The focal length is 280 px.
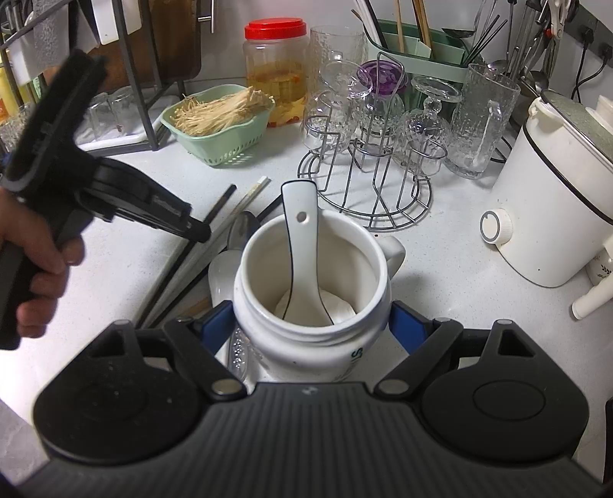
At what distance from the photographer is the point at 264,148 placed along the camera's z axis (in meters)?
0.387

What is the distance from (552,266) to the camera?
22.6 cm

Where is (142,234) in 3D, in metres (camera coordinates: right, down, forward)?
(-0.195, -0.001, 0.287)

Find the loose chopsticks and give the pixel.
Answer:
[215, 234]

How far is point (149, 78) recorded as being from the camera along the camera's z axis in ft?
1.179

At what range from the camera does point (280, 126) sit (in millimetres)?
424

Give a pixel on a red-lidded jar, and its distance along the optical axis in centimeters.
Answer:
[276, 73], 36.1 centimeters

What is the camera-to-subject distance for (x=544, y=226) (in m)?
0.211

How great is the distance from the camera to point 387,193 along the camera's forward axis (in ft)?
1.097

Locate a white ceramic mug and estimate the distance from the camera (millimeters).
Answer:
(310, 348), 105 millimeters

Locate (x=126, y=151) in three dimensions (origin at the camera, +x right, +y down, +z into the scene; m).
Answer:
(-0.307, -0.141, 0.385)

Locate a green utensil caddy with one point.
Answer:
(418,50)

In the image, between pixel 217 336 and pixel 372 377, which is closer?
pixel 217 336

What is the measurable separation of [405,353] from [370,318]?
139 mm

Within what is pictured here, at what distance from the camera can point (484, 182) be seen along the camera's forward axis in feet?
1.195

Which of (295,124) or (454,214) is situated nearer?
(454,214)

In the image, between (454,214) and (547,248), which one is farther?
(454,214)

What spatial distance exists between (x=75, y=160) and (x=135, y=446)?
15.5 cm

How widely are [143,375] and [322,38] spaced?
15.95 inches

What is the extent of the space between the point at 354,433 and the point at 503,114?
37.2 centimetres

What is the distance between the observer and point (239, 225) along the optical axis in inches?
11.24

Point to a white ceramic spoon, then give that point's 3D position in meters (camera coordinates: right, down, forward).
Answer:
(303, 245), at (-0.003, 0.005, 0.134)

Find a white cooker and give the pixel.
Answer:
[556, 215]
